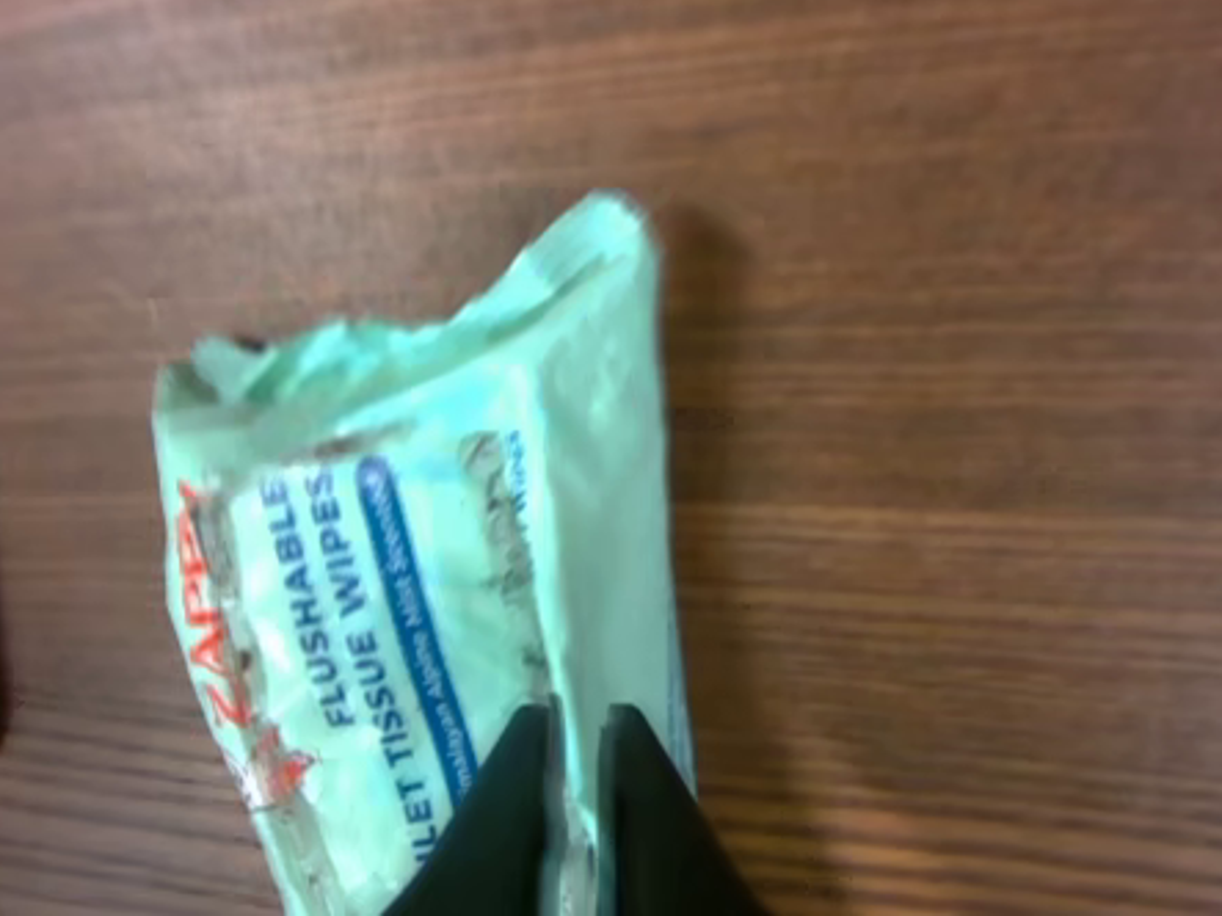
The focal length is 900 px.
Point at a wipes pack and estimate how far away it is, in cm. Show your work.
Pixel: (412, 470)
Opposite edges: (170, 581), (666, 548)
Size in pixels = √((666 - 170)² + (581 - 548)²) = 497 px
Real size ≈ 6.3 cm
Distance from the camera = focal length × real size / size in pixels = 900 × 6.3 / 497 = 11.4 cm
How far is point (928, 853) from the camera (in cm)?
13.0
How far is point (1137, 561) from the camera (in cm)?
11.5
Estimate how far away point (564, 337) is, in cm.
10.4
